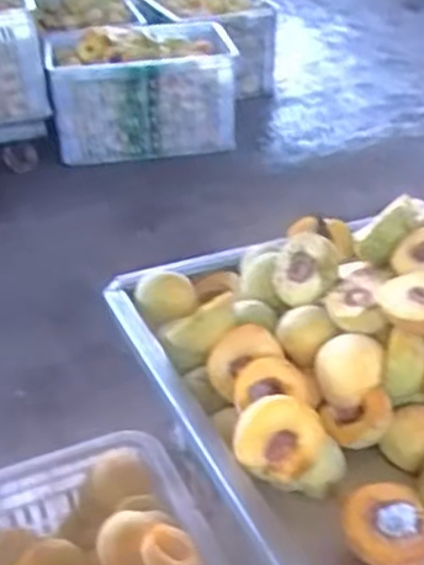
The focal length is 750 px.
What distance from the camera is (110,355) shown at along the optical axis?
142.8 centimetres

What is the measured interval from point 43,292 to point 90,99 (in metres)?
0.643

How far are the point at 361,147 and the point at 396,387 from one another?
1756 millimetres

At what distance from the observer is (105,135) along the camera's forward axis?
210.0 centimetres

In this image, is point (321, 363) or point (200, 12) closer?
point (321, 363)

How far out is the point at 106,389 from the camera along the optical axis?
137.4cm

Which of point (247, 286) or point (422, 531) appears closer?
point (422, 531)

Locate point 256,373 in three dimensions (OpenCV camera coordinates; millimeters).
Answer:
(39, 79, 650)

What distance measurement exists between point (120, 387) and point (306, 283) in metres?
0.722

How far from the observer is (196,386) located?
71.2cm

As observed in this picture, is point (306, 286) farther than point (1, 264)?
No

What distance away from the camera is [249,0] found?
2481mm

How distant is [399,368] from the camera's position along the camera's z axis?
64.5cm

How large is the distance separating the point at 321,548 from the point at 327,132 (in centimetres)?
181.2

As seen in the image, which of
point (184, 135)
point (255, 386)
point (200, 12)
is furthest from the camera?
point (200, 12)

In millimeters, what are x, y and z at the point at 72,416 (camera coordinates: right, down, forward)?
(-251, 240, 1333)

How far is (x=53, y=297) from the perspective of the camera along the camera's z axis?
1.554 metres

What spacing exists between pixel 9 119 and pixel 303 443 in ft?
4.750

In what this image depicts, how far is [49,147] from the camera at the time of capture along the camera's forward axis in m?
1.962

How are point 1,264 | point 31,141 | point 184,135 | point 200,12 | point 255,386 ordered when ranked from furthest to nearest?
point 200,12 > point 184,135 > point 31,141 > point 1,264 > point 255,386

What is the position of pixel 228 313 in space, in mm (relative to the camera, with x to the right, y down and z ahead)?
(15, 29, 686)

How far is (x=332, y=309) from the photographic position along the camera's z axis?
2.284ft

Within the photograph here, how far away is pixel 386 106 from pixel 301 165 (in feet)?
1.858
